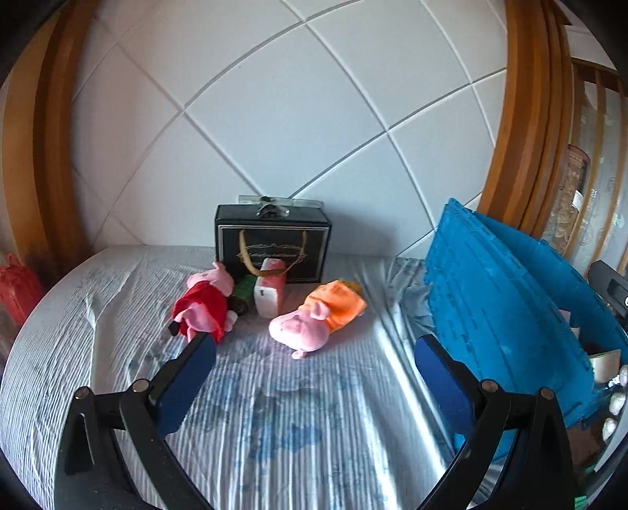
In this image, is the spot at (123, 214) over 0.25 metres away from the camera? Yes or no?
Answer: yes
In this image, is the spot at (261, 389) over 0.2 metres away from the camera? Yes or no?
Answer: yes
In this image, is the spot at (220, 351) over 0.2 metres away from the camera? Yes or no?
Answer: yes
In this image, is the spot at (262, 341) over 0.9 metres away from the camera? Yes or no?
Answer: no
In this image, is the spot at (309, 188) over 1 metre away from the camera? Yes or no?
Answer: no
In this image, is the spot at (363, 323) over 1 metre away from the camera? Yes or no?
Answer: no
